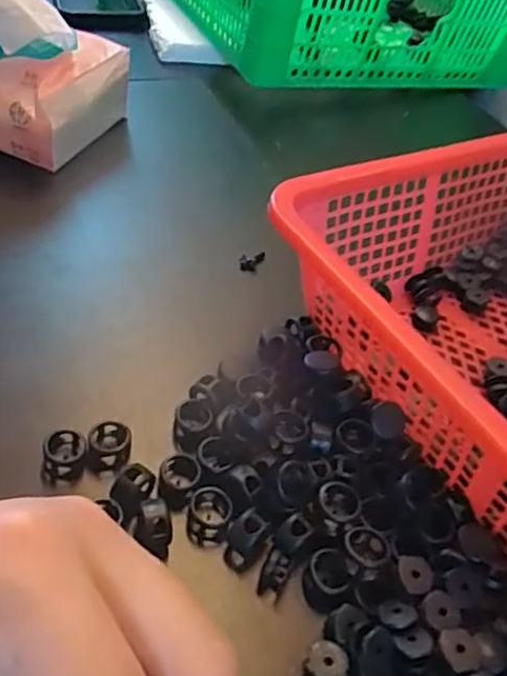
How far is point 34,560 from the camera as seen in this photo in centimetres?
13.8

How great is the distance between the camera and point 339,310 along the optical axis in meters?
0.30

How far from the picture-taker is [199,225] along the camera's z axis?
0.39 m

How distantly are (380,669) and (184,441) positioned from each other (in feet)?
0.37

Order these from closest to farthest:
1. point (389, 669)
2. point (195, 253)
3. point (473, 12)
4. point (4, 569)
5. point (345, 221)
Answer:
point (4, 569) → point (389, 669) → point (345, 221) → point (195, 253) → point (473, 12)

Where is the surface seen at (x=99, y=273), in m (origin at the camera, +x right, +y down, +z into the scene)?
(-0.083, -0.035, 0.343)

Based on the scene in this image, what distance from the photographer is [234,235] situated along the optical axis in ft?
1.25

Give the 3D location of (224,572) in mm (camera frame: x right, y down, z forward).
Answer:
(-11, 88, 249)

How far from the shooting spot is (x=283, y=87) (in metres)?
0.51

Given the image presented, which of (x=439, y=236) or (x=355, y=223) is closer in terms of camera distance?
(x=355, y=223)

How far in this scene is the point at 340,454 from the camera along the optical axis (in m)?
0.27

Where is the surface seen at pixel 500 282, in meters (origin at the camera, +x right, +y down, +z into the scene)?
(0.143, -0.033, 0.378)

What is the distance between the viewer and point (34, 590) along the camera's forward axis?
13.4cm

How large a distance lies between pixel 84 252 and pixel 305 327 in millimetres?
130

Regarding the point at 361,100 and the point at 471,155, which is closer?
the point at 471,155

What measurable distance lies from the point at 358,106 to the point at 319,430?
36.2cm

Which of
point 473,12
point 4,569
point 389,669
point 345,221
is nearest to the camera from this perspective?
point 4,569

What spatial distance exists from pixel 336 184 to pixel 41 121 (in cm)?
18.6

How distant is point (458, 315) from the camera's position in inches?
14.36

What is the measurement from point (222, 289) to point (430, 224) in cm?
12.3

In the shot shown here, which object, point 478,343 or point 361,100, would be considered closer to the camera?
point 478,343

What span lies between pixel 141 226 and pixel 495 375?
0.21 metres

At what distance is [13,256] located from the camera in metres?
0.34
